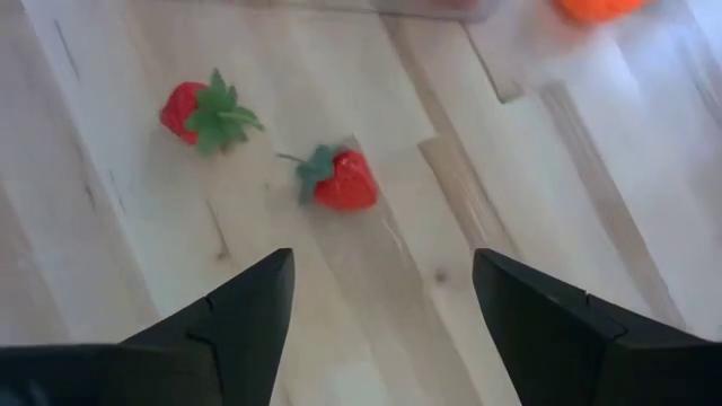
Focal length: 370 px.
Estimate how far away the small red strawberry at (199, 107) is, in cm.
18.5
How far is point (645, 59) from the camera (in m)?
0.23
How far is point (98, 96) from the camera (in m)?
0.20
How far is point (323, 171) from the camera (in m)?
0.18
